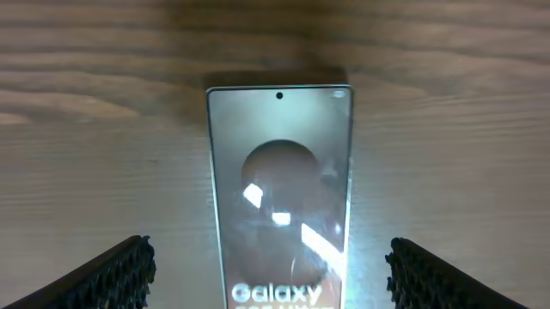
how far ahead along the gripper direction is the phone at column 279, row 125 Approximately 6.9 centimeters.
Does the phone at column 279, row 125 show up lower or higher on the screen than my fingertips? Higher.
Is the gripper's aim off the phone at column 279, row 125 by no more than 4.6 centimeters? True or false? True.
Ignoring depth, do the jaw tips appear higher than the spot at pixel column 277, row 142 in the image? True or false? False.
